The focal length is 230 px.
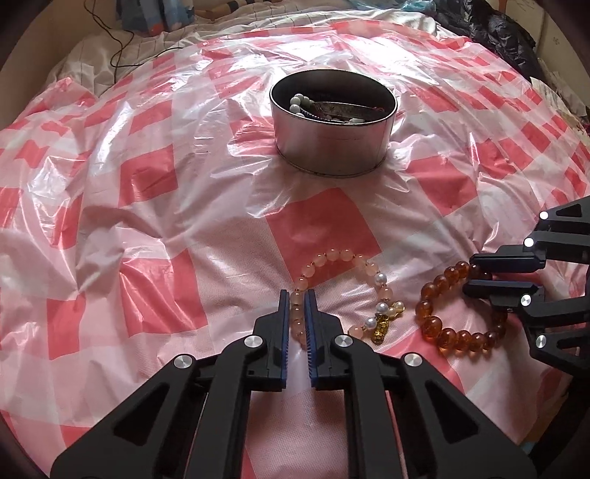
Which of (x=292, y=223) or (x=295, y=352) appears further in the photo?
(x=292, y=223)

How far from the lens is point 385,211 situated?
0.453ft

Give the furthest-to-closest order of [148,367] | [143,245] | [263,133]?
[263,133], [143,245], [148,367]

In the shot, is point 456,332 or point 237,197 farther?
point 237,197

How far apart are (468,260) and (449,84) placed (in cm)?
34.0

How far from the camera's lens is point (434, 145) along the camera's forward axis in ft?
0.556

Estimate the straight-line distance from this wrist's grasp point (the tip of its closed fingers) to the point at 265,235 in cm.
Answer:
4.1

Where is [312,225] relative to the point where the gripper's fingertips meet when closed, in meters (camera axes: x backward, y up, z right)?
(-0.006, 0.044, 0.012)

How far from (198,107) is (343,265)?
0.711 feet

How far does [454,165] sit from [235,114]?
20.9 centimetres

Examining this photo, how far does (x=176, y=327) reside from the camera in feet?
0.359

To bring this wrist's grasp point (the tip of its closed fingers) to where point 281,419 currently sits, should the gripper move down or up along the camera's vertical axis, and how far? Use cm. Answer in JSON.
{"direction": "down", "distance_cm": 5.2}

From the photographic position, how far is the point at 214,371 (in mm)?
63

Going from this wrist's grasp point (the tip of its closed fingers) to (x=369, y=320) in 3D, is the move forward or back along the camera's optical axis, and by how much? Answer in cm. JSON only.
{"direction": "back", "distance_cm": 2.2}

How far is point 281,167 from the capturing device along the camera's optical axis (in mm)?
160

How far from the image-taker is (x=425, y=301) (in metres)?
0.109

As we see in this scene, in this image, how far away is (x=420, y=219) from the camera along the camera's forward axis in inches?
5.26

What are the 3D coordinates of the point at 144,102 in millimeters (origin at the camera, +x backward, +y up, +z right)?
(-219, 189, -204)

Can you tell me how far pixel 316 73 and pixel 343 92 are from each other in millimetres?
31

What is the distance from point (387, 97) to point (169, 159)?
18.9cm

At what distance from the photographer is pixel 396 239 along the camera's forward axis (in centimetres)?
12.9

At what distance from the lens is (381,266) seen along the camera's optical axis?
0.124m

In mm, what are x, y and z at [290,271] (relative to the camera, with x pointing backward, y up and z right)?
(-128, -17, -1)

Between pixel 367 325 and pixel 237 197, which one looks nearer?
pixel 367 325

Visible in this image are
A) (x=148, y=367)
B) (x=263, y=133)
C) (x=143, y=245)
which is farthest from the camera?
(x=263, y=133)

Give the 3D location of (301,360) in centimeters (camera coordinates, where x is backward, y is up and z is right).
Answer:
(-10.3, -6.1, 0.4)

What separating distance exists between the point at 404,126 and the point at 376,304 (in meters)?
0.172
